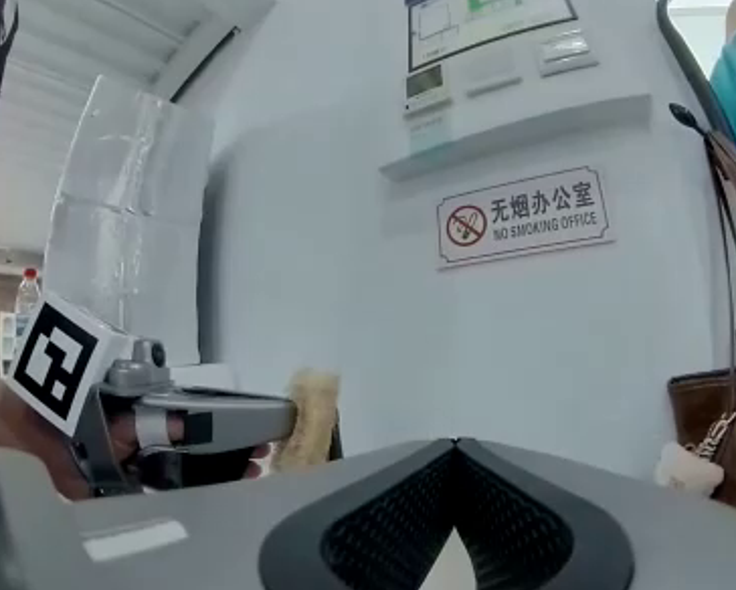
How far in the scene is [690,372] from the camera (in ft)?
0.712

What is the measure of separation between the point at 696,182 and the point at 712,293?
0.137 metres

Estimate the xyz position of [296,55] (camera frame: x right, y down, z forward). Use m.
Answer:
(-0.241, -0.665, 0.764)

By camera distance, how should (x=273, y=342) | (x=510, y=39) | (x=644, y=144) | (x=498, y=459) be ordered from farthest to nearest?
(x=273, y=342), (x=510, y=39), (x=644, y=144), (x=498, y=459)

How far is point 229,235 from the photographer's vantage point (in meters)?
0.827

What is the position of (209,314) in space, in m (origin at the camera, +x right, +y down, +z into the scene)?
(-0.445, 0.052, 0.861)

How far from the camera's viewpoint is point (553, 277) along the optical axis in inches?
13.46

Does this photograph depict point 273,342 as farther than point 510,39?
Yes

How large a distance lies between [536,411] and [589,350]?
4.18 inches

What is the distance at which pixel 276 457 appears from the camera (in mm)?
205

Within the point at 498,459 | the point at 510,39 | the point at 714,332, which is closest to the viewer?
the point at 498,459

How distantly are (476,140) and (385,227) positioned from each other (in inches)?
8.08

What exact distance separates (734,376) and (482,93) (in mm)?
486

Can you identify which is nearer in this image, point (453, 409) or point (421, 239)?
point (453, 409)

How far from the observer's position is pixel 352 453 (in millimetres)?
516

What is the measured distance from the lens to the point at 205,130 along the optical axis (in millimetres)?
812

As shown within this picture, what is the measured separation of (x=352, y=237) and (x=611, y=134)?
1.471 feet

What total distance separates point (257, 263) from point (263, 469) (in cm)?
58.6

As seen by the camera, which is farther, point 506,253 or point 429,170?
point 429,170

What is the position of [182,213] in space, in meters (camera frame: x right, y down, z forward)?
(-0.477, -0.201, 0.760)

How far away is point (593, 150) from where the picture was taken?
12.34 inches

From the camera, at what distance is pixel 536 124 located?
339 mm

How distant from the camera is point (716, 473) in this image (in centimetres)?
12.8
